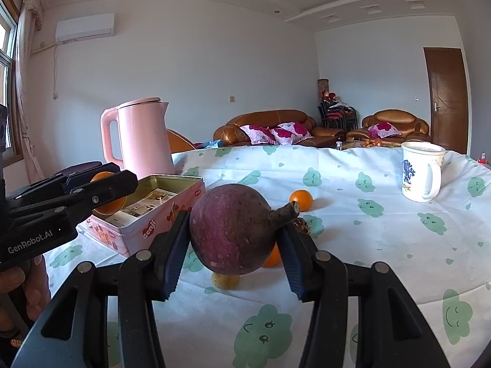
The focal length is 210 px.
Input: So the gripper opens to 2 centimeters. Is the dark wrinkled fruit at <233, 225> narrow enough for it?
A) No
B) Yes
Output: A
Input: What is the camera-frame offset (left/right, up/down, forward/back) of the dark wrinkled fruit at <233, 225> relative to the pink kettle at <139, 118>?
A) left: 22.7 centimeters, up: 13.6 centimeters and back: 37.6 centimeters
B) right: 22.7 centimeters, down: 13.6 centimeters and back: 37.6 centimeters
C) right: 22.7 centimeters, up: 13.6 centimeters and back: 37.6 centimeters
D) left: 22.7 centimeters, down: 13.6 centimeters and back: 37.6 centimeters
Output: B
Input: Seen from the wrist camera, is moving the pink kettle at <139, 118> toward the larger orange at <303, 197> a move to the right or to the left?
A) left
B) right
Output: B
